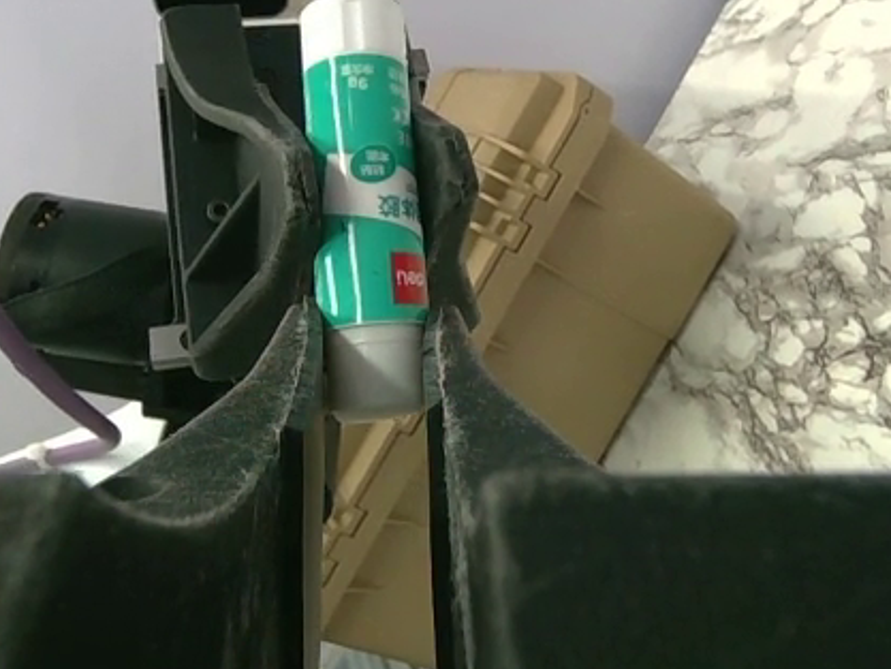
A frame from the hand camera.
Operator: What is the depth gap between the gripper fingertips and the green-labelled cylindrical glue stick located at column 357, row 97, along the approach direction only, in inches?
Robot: approximately 1.1in
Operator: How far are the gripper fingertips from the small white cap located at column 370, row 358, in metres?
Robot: approximately 0.015m
